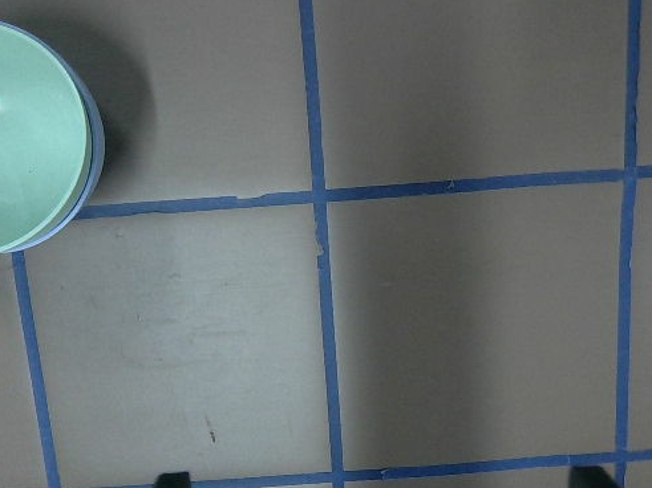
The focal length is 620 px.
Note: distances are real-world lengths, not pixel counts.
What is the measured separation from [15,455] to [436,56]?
0.471m

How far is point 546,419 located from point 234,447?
0.863ft

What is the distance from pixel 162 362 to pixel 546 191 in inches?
13.23

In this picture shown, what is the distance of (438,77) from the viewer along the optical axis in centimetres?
46.8

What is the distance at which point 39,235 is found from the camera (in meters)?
0.402

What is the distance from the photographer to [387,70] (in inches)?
18.36

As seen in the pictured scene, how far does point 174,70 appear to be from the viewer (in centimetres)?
46.5

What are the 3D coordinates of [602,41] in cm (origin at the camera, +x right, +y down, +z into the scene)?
(20.6, -15.1, 46.4)

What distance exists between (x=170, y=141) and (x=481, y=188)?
0.242 metres

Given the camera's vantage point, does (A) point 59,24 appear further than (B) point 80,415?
No

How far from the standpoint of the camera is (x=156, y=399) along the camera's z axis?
0.507 metres

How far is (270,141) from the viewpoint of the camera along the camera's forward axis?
47.4cm

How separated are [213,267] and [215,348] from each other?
6.7 centimetres

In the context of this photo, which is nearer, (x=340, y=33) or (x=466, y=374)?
(x=340, y=33)

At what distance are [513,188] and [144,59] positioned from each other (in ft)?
0.977

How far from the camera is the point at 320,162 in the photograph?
477mm

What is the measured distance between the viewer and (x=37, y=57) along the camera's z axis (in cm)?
41.2

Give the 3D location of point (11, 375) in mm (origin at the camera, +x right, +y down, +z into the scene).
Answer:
(-258, 108, 502)

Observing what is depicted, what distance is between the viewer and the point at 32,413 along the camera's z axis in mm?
507

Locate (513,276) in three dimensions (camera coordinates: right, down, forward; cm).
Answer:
(15.0, 2.6, 49.3)
